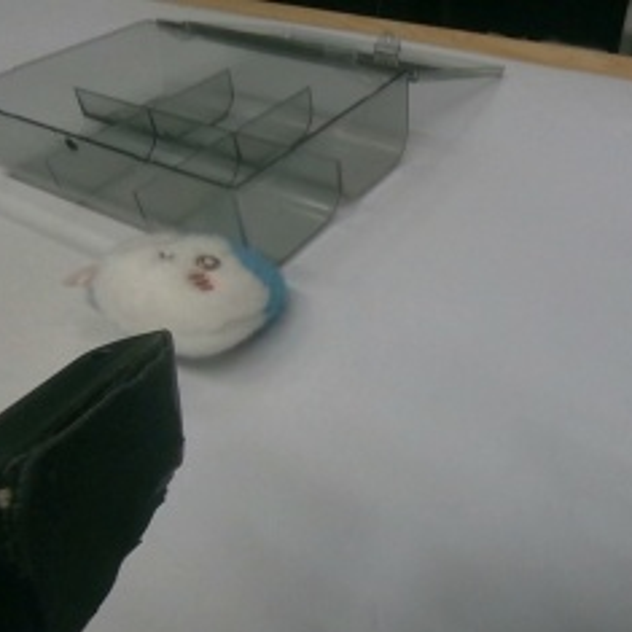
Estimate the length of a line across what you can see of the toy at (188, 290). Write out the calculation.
True size ≈ 5.7 cm
Edges: (109, 255), (264, 324)
Size in the image = √((264 − 109)² + (324 − 255)²) = 170 px
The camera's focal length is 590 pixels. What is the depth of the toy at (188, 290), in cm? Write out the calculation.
Depth = focal length × true size ÷ size in the image = 590 × 5.7 ÷ 170 = 19.8 cm
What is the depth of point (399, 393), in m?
0.19
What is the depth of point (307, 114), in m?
0.32
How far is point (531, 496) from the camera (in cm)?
16.7
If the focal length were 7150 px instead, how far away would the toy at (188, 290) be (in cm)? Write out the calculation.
Depth = focal length × true size ÷ size in the image = 7150 × 5.7 ÷ 170 = 239.7 cm
